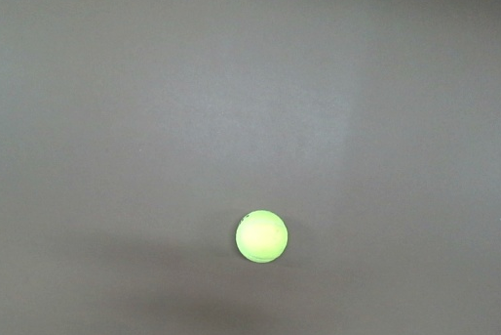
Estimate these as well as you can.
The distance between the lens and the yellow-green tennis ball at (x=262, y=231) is eighteen inches.
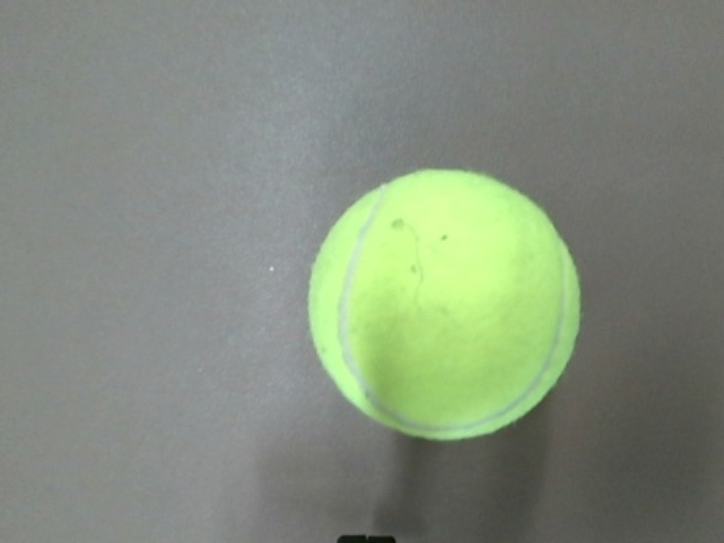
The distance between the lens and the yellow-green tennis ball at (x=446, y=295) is five inches.
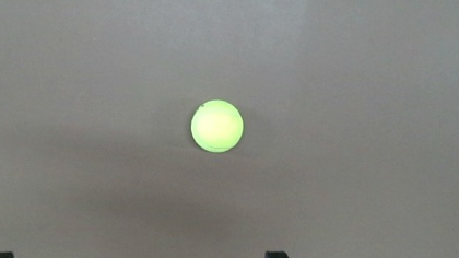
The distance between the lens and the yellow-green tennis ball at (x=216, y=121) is twenty-one inches.
